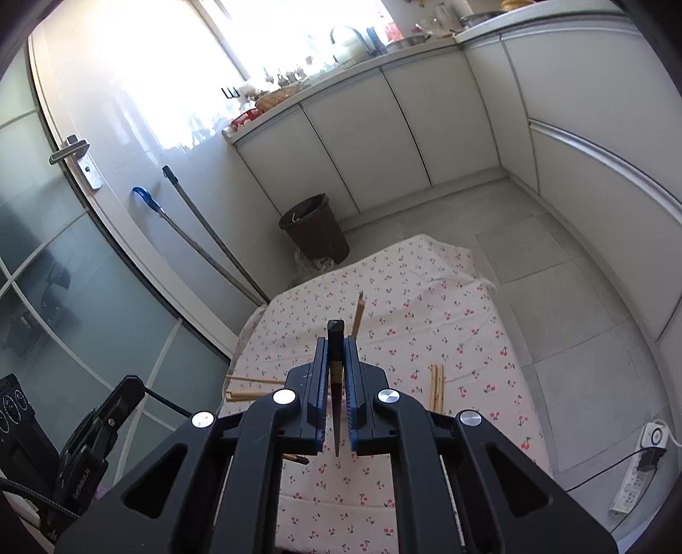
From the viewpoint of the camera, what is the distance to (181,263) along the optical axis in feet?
2.40

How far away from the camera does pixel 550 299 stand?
592mm

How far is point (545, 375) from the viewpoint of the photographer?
0.47 meters

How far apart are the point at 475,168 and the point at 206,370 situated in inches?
55.91

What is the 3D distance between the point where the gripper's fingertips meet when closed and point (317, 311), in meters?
0.51

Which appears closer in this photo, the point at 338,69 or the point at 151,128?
the point at 151,128

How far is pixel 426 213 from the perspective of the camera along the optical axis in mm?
1237

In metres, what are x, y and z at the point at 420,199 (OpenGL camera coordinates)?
(0.439, 0.433, -1.283)

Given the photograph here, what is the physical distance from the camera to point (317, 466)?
1.155ft

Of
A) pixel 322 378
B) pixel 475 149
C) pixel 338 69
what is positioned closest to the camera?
pixel 322 378

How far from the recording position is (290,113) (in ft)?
3.41

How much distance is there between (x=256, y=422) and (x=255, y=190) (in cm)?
136.2

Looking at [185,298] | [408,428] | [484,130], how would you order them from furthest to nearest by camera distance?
[484,130]
[185,298]
[408,428]

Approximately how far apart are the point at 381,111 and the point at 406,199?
1.572 feet

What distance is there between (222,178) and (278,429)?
120.3 cm

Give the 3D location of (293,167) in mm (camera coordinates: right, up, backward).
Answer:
(-220, 578, -1226)

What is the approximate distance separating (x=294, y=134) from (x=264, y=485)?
51.79 inches

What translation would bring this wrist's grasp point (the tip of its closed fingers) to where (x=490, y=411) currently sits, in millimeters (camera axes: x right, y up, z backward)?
(217, -148, -163)

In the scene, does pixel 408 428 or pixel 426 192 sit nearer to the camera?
pixel 408 428

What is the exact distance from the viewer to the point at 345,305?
605 mm

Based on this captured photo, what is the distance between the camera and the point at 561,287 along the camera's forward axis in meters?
0.59

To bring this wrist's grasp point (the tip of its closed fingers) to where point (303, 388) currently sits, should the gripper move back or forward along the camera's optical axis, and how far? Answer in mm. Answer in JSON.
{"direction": "back", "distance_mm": 43}

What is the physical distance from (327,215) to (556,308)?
3.195 feet

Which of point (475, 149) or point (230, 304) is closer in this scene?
point (230, 304)

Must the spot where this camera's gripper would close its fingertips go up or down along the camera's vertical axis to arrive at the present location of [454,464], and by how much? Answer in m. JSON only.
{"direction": "down", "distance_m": 0.017}

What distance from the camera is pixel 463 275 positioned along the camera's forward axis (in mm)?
503

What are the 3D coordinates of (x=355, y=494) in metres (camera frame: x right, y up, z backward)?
(0.027, -0.311, -0.291)
